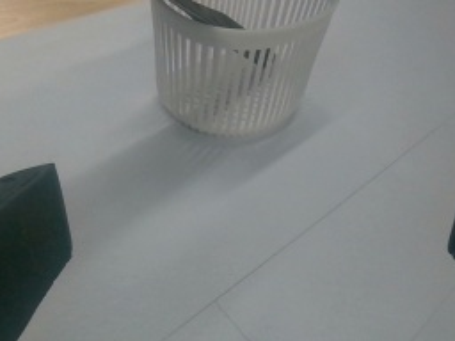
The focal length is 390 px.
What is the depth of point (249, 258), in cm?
24.4
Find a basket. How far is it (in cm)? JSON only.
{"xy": [244, 75], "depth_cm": 24.9}
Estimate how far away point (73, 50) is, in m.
0.339
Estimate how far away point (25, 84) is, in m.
0.305
